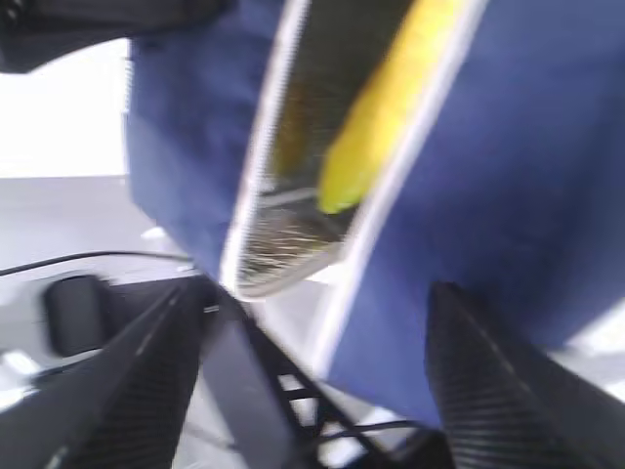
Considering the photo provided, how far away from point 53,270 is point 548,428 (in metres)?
0.508

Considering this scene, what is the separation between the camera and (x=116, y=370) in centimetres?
8.1

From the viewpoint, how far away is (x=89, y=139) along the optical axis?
26.78 inches

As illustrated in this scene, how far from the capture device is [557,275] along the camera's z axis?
11.1 cm

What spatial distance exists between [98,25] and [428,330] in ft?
0.469

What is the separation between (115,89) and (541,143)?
0.658 m

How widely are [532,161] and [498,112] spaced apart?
1.4 cm

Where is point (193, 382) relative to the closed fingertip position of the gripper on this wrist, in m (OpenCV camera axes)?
(-0.028, 0.014, -0.005)

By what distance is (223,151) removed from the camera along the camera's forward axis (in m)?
0.188

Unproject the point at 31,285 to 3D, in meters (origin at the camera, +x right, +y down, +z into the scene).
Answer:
(-0.265, 0.065, 0.452)

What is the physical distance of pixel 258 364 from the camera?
0.495 meters

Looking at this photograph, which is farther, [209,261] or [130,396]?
[209,261]

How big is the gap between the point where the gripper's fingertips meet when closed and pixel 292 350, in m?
0.404

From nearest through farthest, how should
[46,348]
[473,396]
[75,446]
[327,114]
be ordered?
[75,446] < [473,396] < [327,114] < [46,348]

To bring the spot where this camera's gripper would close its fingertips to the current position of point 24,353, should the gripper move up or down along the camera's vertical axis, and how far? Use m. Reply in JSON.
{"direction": "down", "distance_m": 0.098}

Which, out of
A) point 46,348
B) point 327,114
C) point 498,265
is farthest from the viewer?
point 46,348

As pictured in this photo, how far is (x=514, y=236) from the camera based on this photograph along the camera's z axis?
0.115m

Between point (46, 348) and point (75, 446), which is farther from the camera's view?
point (46, 348)

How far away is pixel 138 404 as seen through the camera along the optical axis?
0.083 metres

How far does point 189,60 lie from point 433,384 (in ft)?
0.455

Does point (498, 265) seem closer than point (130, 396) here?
No

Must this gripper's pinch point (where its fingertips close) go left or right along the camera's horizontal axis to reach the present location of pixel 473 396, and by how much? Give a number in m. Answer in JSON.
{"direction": "right", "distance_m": 0.031}

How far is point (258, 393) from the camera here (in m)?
0.507

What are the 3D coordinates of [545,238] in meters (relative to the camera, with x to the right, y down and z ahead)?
(0.053, 0.005, 0.111)

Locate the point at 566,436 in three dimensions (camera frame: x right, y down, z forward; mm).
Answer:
(32, 28, 61)

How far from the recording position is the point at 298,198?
270 millimetres

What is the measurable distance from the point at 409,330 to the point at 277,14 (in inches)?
4.61
